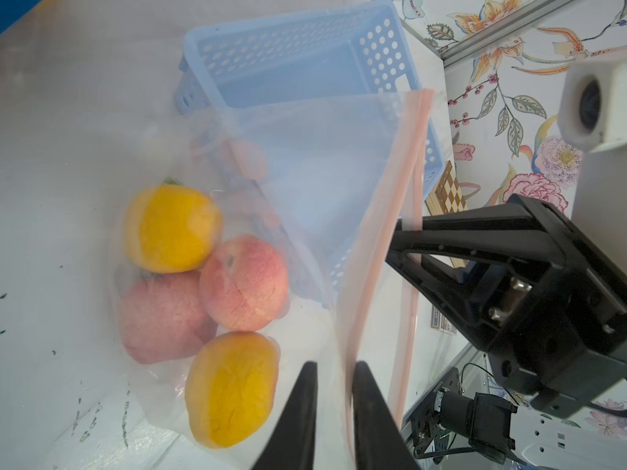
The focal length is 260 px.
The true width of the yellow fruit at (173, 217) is 5.8 cm.
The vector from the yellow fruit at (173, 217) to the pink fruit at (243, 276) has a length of 5.3 cm.
